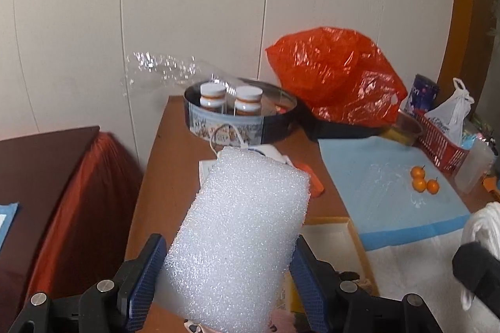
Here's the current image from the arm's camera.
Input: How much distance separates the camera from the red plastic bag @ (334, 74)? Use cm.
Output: about 42.8 cm
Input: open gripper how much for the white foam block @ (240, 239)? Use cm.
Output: about 5.1 cm
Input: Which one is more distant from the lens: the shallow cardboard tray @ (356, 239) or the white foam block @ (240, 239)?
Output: the shallow cardboard tray
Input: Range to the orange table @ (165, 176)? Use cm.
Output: about 40.2 cm
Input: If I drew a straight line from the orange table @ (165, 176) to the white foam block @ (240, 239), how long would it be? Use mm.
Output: about 320 mm
